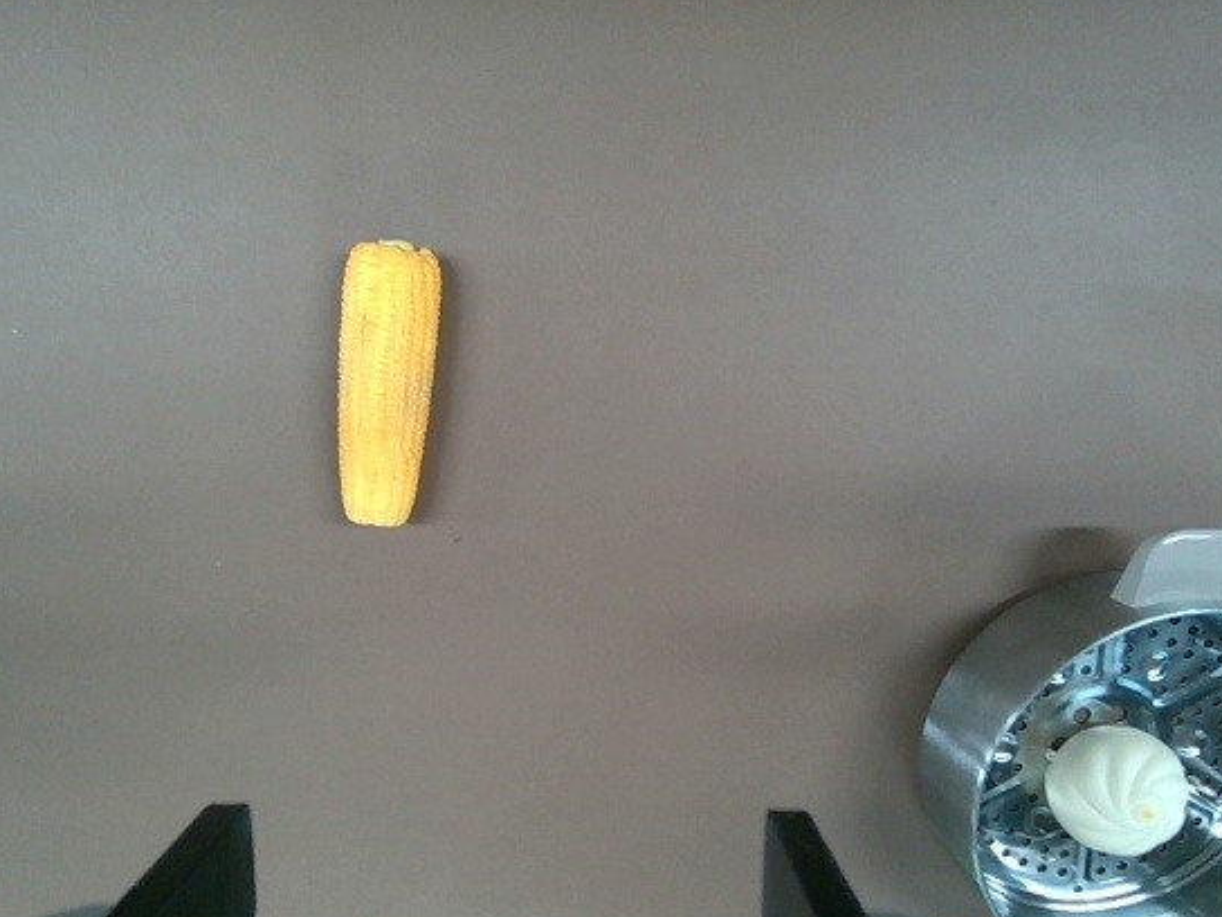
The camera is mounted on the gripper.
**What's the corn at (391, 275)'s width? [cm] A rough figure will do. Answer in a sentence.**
The corn at (391, 275) measures 5cm across.

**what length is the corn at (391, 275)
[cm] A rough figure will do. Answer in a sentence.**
End to end, the corn at (391, 275) spans about 15cm.

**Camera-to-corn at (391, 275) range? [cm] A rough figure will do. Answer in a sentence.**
In camera coordinates, the corn at (391, 275) has a depth of 45cm.

